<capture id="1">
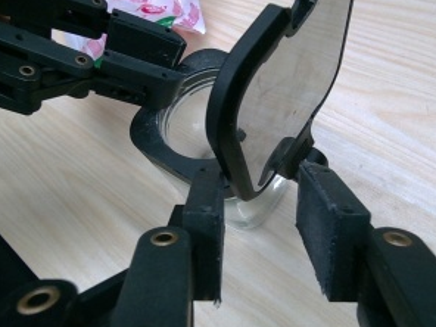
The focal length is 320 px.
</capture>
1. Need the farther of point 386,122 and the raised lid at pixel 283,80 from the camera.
It would be point 386,122.
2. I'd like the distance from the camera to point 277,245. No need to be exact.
0.21 metres or so.
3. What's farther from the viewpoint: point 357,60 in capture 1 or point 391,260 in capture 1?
Point 357,60 in capture 1 is the farther one.
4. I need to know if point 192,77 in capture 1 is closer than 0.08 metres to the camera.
no
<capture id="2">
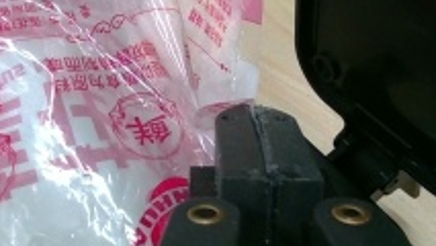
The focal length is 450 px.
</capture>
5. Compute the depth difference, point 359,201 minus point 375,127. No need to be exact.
Approximately -0.06 metres.
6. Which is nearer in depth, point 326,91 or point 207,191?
Point 207,191, it seems.
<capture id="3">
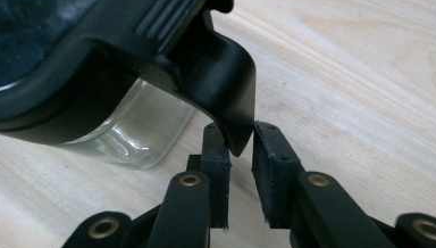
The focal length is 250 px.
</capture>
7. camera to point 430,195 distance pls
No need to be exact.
0.12 metres.
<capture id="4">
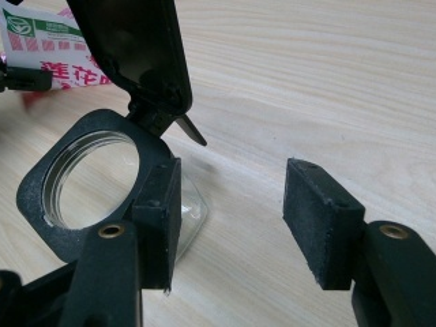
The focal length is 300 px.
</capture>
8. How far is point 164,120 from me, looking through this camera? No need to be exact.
About 0.16 metres from the camera.
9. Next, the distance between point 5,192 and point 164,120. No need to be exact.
~0.21 metres
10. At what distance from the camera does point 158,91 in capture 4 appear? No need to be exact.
That's 0.15 metres.
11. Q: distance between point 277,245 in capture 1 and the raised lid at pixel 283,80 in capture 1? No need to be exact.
Around 0.13 metres, point to point.
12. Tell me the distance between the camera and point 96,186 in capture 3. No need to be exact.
Approximately 0.12 metres.
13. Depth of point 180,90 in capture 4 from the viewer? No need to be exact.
The depth is 0.13 metres.
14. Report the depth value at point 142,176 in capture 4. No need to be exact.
That's 0.13 metres.
